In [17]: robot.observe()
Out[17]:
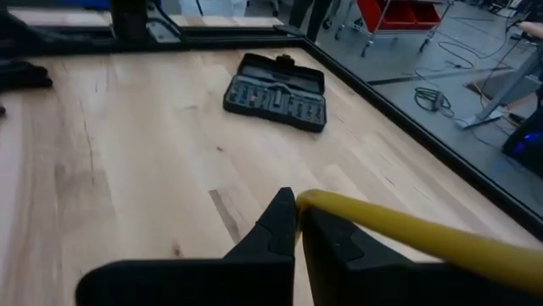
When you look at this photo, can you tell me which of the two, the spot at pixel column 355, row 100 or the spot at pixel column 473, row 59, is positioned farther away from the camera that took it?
the spot at pixel column 473, row 59
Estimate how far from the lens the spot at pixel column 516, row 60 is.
~3.39 meters
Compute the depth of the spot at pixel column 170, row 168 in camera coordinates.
~0.31 meters
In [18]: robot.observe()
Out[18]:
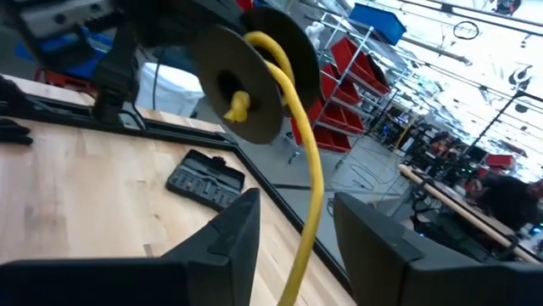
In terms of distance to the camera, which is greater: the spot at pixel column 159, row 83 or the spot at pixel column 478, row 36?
the spot at pixel column 478, row 36
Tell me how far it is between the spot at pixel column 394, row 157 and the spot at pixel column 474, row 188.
~2.26 meters
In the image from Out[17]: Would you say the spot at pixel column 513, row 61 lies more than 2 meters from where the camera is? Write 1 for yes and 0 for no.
1
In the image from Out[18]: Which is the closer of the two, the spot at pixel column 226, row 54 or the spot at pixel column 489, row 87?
the spot at pixel column 226, row 54
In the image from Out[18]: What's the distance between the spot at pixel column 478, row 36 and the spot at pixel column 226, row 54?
~4.73 meters
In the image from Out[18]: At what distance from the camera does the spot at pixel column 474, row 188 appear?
~2.54 meters
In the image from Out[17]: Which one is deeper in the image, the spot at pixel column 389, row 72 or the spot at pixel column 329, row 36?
the spot at pixel column 329, row 36
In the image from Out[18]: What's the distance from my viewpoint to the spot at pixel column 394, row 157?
~4.77 meters
